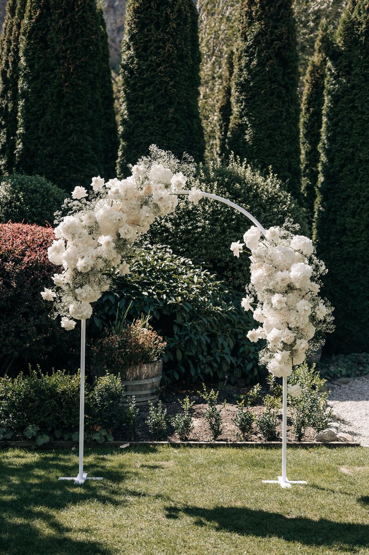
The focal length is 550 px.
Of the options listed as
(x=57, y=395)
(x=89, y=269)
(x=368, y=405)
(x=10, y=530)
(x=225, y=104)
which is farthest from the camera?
(x=225, y=104)

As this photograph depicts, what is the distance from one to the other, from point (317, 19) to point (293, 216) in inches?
455

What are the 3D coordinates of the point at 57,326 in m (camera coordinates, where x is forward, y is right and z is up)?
(5.65, -1.30, -0.50)

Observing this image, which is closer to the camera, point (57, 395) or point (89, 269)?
point (89, 269)

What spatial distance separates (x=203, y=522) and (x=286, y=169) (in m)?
7.06

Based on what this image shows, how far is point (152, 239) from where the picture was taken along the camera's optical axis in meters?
8.23

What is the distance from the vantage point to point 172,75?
389 inches

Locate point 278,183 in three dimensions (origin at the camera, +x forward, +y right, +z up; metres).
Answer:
(8.70, 1.47, 1.47)

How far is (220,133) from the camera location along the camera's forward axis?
1359 centimetres

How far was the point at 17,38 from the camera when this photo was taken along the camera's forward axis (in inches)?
446

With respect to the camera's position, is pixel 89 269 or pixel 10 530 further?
pixel 89 269

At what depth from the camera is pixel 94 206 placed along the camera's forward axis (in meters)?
4.31

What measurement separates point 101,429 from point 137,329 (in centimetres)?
123

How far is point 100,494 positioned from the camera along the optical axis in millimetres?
4012

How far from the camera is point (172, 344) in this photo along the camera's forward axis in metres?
6.55

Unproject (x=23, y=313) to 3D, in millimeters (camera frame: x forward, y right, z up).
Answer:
(5789, -1683, -373)

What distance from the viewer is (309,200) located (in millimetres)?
11453

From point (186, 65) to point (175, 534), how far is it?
8518 millimetres

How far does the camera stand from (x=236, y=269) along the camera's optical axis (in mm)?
7867

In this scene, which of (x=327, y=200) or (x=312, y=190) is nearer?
(x=327, y=200)

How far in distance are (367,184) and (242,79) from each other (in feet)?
9.41

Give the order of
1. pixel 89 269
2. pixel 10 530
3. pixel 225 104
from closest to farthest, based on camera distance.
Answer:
pixel 10 530 < pixel 89 269 < pixel 225 104

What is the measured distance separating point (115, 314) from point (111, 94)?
25.6 ft
